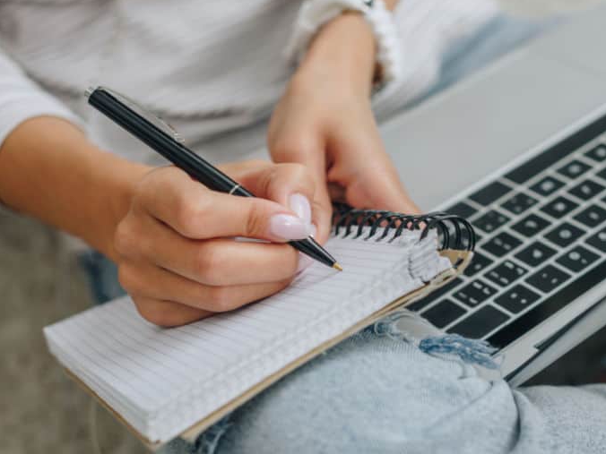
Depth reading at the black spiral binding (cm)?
54.4 cm
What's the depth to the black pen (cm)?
54.1 cm
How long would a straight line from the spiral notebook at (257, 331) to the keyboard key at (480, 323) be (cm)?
11.6 cm
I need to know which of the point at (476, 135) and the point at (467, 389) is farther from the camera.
The point at (476, 135)
